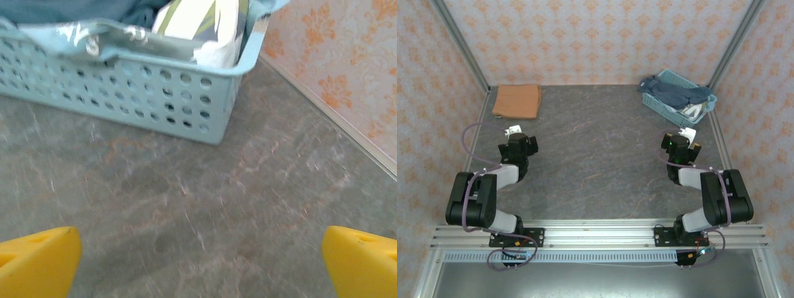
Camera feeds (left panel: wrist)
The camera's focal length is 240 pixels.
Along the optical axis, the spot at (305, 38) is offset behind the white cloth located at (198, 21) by one hundred sixty-eight millimetres.
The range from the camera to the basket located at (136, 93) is one hundred ninety-four millimetres.
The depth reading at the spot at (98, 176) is one hundred ninety-nine millimetres.
